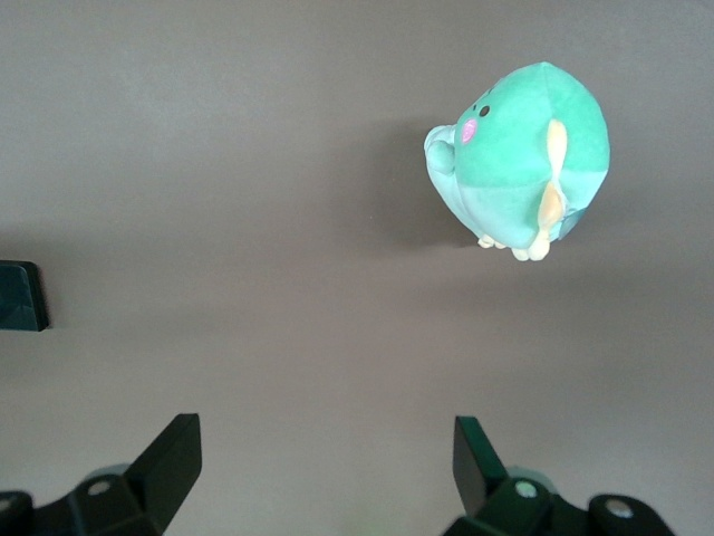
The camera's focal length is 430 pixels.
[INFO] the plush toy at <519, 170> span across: 11 cm
